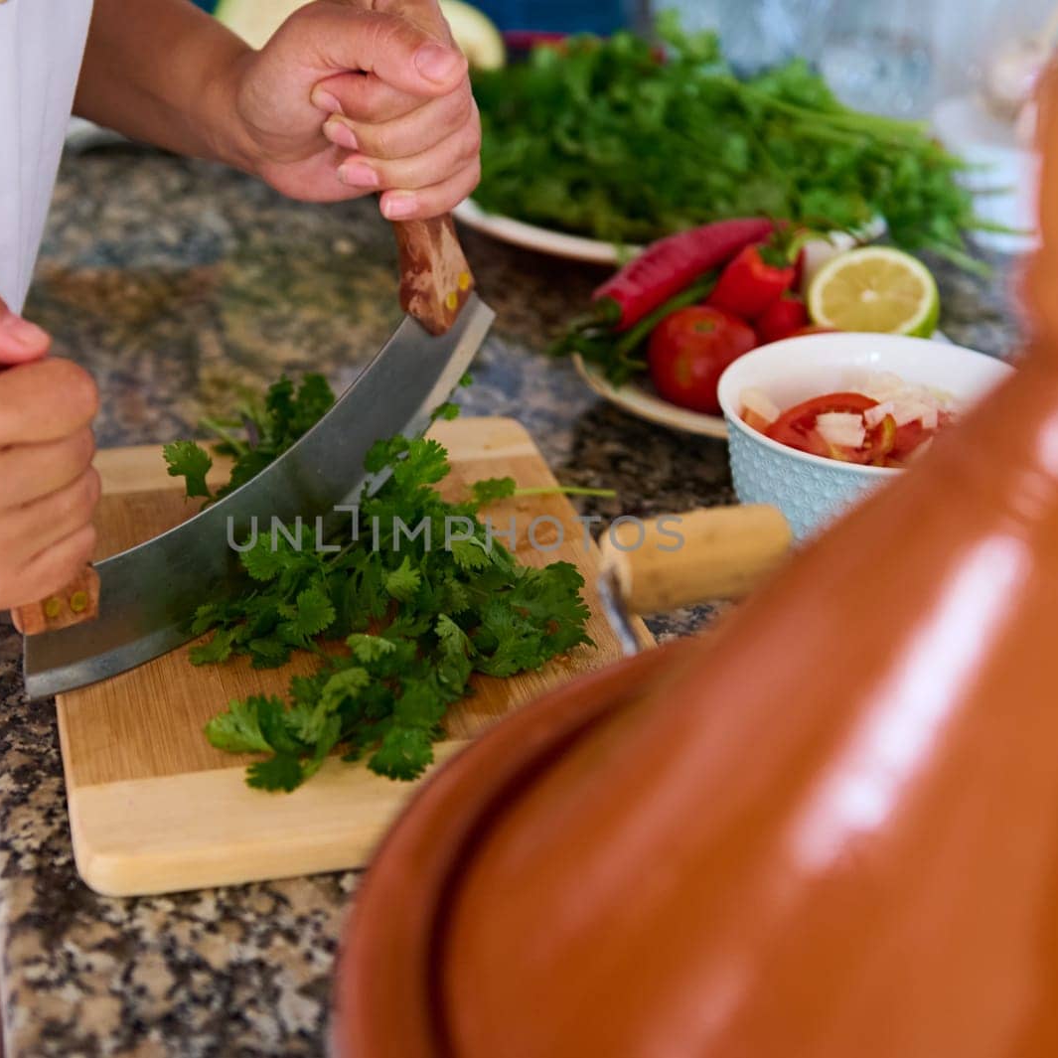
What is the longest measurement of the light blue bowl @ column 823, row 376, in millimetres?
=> 110 mm
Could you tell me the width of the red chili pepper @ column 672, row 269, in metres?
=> 0.026 m
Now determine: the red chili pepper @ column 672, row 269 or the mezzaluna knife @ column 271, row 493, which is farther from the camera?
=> The red chili pepper
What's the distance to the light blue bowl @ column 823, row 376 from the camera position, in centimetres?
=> 89.9 cm
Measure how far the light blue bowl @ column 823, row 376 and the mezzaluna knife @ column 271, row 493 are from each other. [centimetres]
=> 24.2 cm
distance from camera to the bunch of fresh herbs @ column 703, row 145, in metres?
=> 1.216 m
